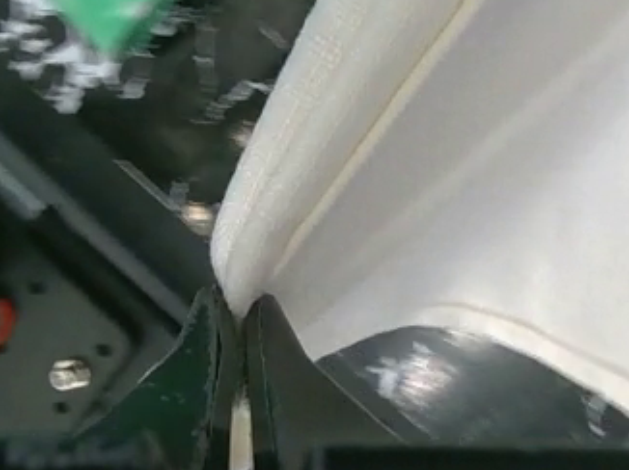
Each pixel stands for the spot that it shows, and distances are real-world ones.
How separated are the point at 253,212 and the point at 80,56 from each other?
202mm

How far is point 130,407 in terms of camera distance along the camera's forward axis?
0.09 metres

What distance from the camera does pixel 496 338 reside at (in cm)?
27.4

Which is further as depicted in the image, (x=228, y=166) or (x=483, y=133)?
(x=228, y=166)

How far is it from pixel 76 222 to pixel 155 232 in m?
0.04

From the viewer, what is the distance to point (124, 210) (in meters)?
0.31

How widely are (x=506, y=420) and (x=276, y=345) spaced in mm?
195

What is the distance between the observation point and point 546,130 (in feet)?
0.81

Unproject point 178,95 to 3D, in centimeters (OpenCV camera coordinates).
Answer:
(-5.3, -5.4, 29.0)

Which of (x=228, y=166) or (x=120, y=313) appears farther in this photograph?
(x=120, y=313)

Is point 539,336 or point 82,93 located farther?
point 82,93

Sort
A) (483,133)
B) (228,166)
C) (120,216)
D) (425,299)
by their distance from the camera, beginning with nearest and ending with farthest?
(483,133), (425,299), (228,166), (120,216)

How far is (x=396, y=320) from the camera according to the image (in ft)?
0.88

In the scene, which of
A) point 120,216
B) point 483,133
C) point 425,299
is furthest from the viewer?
point 120,216

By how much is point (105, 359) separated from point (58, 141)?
0.317ft

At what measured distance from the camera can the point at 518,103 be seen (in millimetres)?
235

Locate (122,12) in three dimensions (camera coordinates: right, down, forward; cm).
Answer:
(-6.6, -7.6, 25.2)

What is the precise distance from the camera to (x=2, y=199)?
1.061 ft

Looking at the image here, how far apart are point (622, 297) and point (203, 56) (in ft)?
0.56

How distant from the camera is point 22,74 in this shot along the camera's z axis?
30.9 cm

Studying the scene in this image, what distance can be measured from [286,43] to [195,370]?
194 millimetres

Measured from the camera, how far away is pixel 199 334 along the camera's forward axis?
4.54 inches

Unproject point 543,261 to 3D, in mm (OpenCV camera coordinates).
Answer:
(77, 9, 263)
